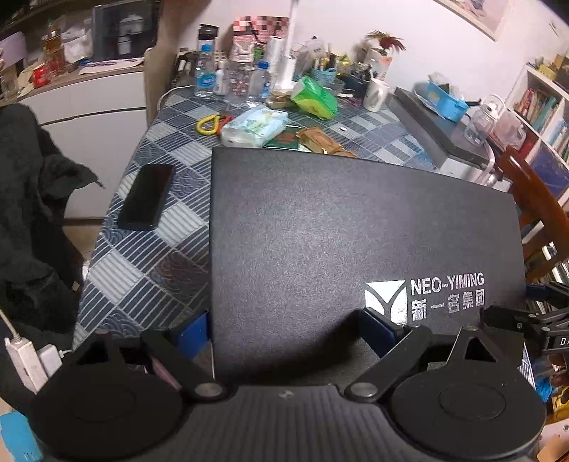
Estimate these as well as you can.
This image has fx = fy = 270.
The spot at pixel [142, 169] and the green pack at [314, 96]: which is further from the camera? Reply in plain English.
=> Comparing the green pack at [314, 96] and the spot at pixel [142, 169], the more distant object is the green pack at [314, 96].
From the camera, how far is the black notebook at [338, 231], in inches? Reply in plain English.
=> The z-distance from the camera to the black notebook at [338, 231] is 6.0 in.
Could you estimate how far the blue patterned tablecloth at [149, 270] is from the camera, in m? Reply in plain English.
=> In this image, the depth of the blue patterned tablecloth at [149, 270] is roughly 0.346 m.
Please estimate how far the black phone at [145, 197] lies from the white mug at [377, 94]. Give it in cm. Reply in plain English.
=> The actual distance between the black phone at [145, 197] and the white mug at [377, 94] is close to 83.0 cm.
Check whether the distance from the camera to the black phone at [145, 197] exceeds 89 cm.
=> No.
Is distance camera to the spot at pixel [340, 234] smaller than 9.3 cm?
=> No.
